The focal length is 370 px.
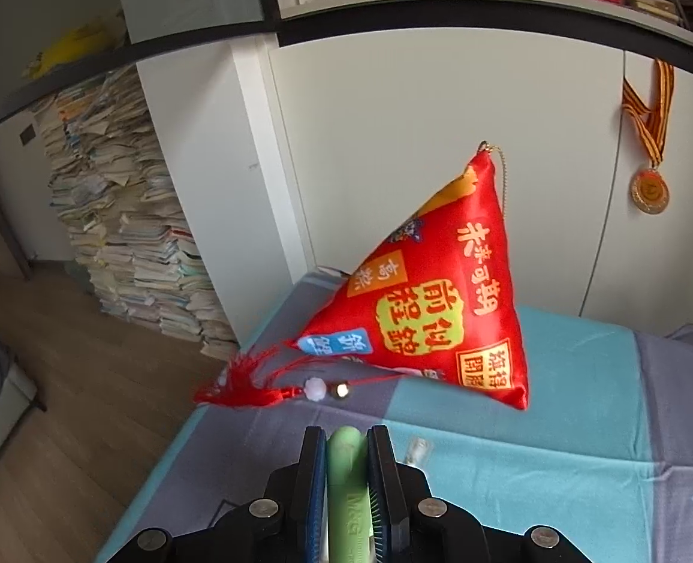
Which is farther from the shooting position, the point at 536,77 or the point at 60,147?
the point at 60,147

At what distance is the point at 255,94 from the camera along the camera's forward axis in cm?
52.3

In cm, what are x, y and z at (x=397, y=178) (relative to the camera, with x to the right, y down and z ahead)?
(8.0, -16.5, 57.0)

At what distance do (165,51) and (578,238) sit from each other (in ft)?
2.039

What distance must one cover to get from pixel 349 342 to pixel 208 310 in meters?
0.857

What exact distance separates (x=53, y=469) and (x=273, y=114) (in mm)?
1253

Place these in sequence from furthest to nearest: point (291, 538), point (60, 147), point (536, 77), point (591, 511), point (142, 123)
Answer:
point (60, 147)
point (142, 123)
point (536, 77)
point (591, 511)
point (291, 538)

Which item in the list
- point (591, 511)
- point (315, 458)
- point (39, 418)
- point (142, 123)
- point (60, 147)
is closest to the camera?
point (315, 458)

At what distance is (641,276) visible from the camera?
1.531ft

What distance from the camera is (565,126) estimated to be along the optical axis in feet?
1.351

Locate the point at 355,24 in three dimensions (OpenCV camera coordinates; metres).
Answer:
(0.014, -0.387, 0.454)

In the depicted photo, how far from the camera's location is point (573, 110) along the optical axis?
1.292 ft

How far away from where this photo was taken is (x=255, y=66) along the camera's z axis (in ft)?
1.647

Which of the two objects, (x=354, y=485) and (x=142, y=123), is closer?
(x=354, y=485)

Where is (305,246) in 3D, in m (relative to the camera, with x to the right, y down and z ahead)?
(-0.080, -0.070, 0.723)

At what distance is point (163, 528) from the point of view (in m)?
0.226

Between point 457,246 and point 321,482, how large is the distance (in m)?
0.198

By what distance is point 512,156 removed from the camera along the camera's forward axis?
47.3 centimetres

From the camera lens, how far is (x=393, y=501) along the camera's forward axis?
0.239ft

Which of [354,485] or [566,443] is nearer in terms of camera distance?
[354,485]

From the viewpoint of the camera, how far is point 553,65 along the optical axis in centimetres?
37.1

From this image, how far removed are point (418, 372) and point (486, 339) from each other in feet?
0.213

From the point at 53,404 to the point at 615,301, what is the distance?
5.806 ft
